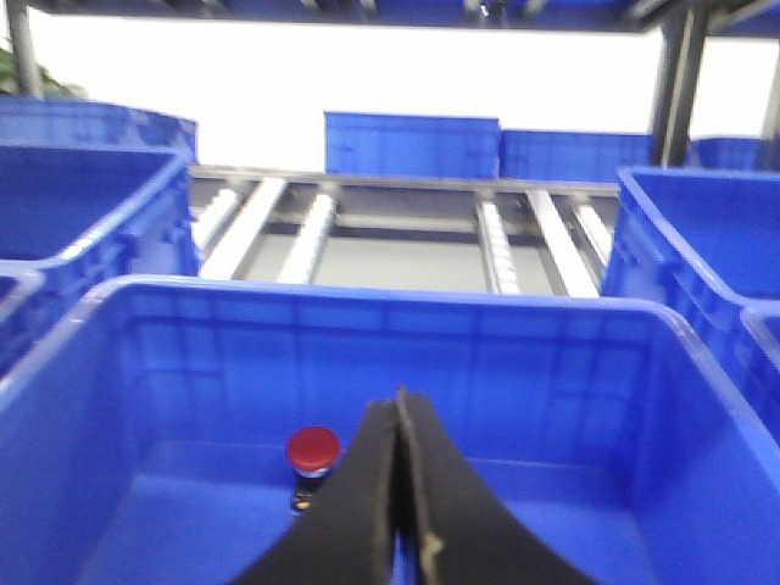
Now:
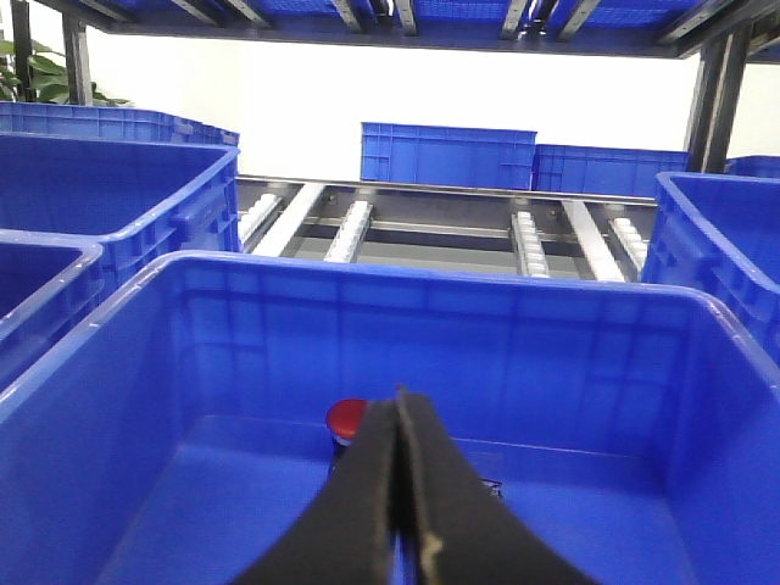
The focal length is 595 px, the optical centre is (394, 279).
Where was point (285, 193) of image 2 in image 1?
[245, 190]
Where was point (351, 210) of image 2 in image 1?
[315, 206]
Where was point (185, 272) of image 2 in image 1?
[132, 299]
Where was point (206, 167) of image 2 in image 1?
[156, 176]
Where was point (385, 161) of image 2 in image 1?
[349, 151]
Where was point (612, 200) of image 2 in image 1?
[576, 191]
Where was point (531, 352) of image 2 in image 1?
[495, 369]
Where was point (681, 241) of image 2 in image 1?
[643, 243]
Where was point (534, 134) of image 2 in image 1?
[496, 121]
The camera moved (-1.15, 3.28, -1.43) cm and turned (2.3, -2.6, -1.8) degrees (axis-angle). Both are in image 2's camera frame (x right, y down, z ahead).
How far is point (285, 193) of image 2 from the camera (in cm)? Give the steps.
Match in image 1: (245, 190)
Lens distortion: small
With the camera's turn undone = (245, 190) rotated by (-2.3, 2.6, 1.8) degrees = (277, 211)
Disparity in y = 211 - 193 = 18 px
Pixels from centre = 211 - 279 = -68 px
Depth = (focal length * move down - pixels from centre * move ahead) / disparity = (595 * 3.28 - (-68) * (-1.43)) / 18 = (1951.6 - 97.24) / 18 = 1854.36 / 18 = 103.0 cm
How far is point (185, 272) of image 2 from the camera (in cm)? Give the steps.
Match in image 1: (132, 299)
Lens distortion: small
With the camera's turn undone = (132, 299) rotated by (-2.3, 2.6, 1.8) degrees = (162, 315)
Disparity in y = 315 - 272 = 43 px
Pixels from centre = 315 - 279 = 36 px
Depth = (focal length * move down - pixels from centre * move ahead) / disparity = (595 * 3.28 - 36 * (-1.43)) / 43 = (1951.6 - (-51.48)) / 43 = 2003.08 / 43 = 46.6 cm
